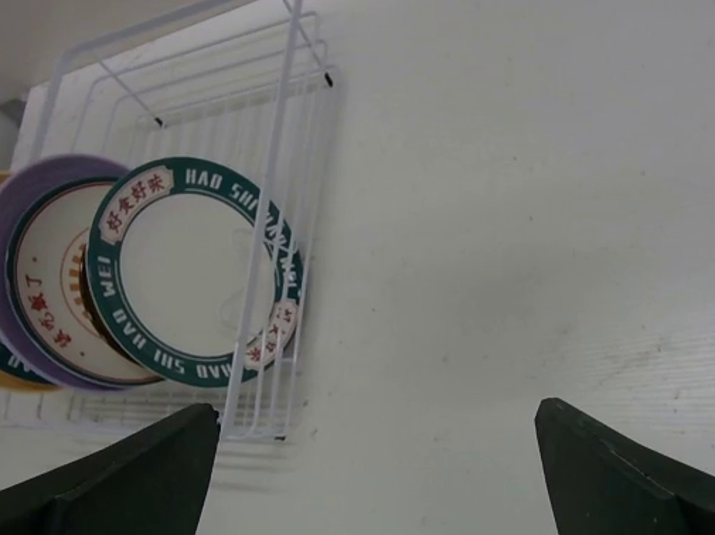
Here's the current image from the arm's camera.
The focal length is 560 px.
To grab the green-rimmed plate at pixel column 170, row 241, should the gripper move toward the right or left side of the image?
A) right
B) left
B) left
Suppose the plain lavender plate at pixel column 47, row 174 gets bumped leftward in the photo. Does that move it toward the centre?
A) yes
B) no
B) no
